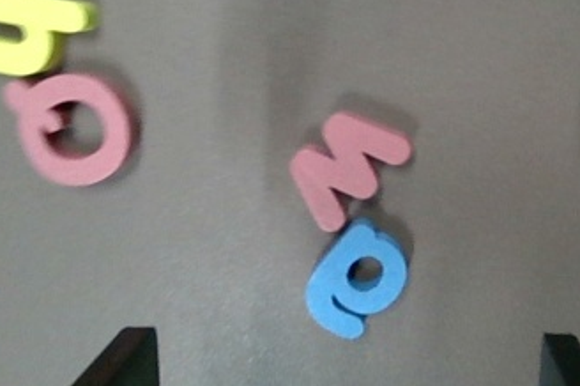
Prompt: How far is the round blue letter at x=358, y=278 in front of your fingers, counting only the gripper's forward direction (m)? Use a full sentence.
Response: To be level with the round blue letter at x=358, y=278, the gripper must still advance 0.043 m.

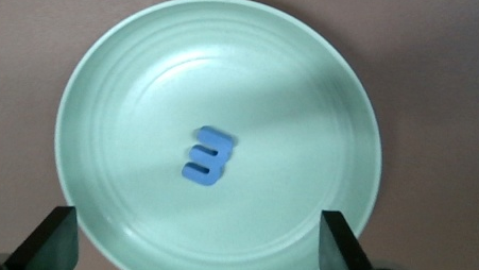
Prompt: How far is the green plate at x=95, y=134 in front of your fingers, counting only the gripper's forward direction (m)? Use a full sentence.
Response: To be level with the green plate at x=95, y=134, the gripper must still advance 0.108 m.

